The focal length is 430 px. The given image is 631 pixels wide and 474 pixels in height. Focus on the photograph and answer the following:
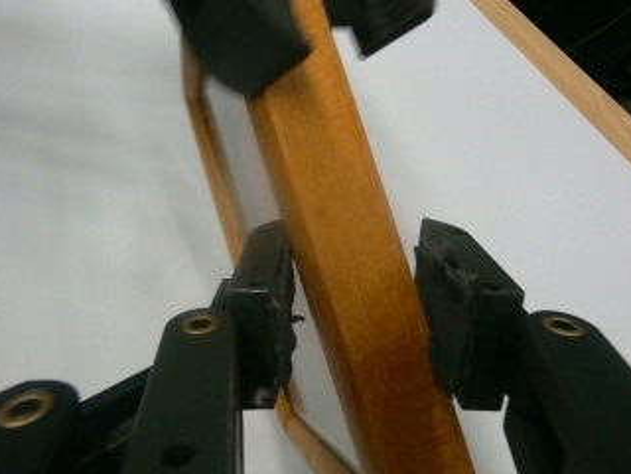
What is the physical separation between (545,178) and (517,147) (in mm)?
33

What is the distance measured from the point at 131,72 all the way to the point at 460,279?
0.306 meters

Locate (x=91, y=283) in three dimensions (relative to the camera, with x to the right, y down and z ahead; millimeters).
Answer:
(-112, 23, 213)

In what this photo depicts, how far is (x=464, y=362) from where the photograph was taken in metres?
0.073

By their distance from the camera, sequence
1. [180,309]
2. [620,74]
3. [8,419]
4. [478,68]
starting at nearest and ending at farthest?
1. [8,419]
2. [180,309]
3. [478,68]
4. [620,74]

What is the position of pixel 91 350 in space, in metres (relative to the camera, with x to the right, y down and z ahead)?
(-0.103, 0.052, 0.196)

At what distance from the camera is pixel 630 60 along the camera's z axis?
1.437 metres

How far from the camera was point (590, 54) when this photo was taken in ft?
4.476

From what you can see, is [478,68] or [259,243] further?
[478,68]

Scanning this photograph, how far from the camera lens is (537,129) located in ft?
1.139

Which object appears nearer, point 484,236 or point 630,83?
point 484,236

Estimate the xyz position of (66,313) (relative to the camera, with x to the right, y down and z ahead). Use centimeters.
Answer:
(-11.9, 3.6, 20.3)

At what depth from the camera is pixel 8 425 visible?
5.2cm

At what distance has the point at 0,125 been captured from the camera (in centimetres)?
25.8

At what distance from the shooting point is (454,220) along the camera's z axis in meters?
0.278

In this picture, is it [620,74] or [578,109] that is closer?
[578,109]

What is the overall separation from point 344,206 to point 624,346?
0.248 metres

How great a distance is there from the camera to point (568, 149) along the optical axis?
0.340m

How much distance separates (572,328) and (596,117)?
1.391 ft

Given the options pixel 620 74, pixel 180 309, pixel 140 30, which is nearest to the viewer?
pixel 180 309

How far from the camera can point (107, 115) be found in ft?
0.909

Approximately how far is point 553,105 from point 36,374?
0.415 meters

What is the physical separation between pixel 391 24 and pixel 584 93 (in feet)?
1.333
